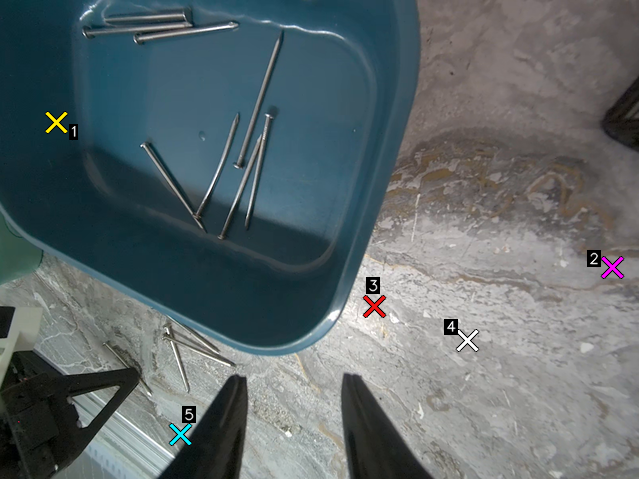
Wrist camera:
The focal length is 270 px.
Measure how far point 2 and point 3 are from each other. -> 0.123 m
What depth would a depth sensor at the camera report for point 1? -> 0.191 m
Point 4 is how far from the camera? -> 0.179 m
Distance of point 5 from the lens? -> 0.309 m
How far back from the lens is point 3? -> 0.188 m
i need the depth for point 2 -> 0.149 m
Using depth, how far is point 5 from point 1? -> 0.325 m
